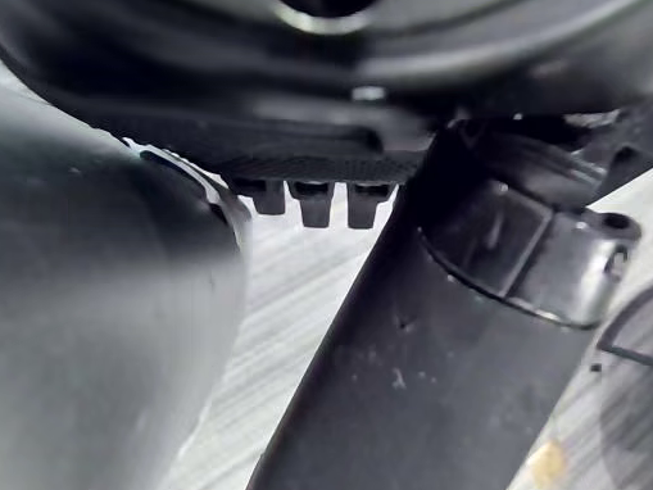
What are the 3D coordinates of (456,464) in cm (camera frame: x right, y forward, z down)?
(2.2, 6.0, 3.7)

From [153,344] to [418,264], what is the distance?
7.9cm

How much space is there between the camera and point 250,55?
0.162ft

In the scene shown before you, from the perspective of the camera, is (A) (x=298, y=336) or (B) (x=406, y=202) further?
(A) (x=298, y=336)

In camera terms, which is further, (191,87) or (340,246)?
(340,246)

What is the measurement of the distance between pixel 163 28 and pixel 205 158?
1.20 inches

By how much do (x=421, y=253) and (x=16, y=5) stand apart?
0.060 meters

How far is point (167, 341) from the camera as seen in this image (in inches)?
4.36

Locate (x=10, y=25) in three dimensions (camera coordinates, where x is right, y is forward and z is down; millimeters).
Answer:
(-37, 50, -26)

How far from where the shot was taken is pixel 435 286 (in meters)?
0.061

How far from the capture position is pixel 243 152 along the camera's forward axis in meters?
0.072

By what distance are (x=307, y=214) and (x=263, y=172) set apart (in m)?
0.052

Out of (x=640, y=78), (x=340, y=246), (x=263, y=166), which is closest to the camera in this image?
(x=640, y=78)

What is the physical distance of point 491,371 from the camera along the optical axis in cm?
5.9

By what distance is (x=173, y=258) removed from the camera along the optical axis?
11.8 cm

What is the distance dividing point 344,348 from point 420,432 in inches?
0.77

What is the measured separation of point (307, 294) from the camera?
26.46 inches

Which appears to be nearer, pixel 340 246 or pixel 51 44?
pixel 51 44

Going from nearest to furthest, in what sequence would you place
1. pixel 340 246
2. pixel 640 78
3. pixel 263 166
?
pixel 640 78 < pixel 263 166 < pixel 340 246

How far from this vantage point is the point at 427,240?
6.3cm

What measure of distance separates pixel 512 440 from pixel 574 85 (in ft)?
0.182

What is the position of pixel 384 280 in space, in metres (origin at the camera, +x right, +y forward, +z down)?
(0.010, 0.067, 0.006)

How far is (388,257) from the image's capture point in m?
0.068
